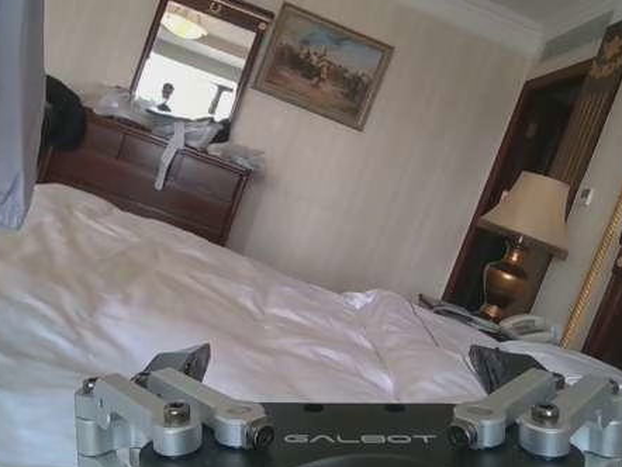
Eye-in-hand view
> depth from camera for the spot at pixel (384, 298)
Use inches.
67.7 in.
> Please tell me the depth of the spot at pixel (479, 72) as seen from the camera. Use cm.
386.6 cm.
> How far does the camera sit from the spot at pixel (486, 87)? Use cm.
388.2 cm.
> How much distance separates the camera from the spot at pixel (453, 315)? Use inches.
95.8 in.
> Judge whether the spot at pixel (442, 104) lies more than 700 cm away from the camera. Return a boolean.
False
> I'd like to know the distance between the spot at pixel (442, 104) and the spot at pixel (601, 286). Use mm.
1956 mm.
